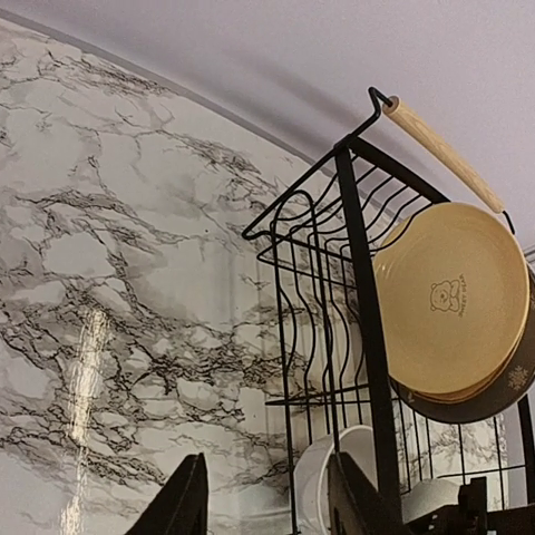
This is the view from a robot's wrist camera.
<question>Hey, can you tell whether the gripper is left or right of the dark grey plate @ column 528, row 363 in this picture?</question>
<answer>Left.</answer>
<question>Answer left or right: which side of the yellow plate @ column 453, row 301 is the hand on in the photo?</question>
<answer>Left.</answer>
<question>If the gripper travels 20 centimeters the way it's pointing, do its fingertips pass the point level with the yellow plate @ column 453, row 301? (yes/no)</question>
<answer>No.</answer>
